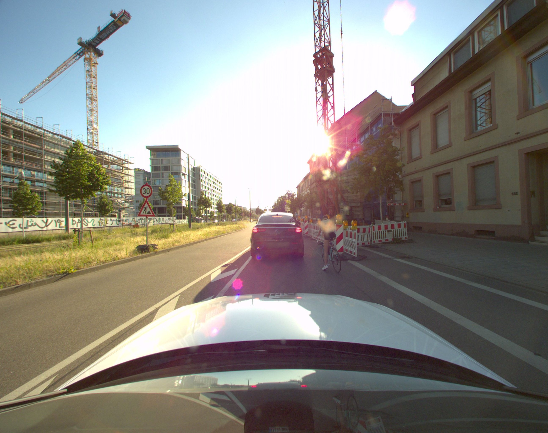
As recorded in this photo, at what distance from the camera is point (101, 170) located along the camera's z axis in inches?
434

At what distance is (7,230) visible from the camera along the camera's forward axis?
1180 inches

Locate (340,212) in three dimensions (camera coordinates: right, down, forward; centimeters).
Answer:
(461, -21, 1515)

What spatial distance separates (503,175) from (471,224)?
267 centimetres

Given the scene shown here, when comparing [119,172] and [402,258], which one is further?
[119,172]

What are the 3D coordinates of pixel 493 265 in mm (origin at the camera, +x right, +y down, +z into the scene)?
(6038, 1381, 5735)

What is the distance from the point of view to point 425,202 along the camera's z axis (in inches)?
529

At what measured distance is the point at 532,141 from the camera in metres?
7.93

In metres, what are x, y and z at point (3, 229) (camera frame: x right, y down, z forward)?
(-39.52, 2.04, 29.56)

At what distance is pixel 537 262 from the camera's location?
5716mm

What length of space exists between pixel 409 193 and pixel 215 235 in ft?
48.9

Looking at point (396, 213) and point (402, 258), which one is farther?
point (396, 213)

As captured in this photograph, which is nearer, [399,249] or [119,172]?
[399,249]

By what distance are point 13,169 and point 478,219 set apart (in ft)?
207

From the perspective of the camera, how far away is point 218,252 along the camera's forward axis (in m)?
9.03

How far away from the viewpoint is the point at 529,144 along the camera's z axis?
8.02 metres

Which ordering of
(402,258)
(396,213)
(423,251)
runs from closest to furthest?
(402,258)
(423,251)
(396,213)

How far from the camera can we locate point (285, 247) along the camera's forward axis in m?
7.04

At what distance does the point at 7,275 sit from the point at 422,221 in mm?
18748

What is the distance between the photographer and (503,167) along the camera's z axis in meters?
8.92

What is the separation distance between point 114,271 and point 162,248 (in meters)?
3.25

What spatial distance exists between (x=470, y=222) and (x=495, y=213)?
4.01 ft

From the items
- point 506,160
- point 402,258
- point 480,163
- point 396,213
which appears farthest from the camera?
point 396,213
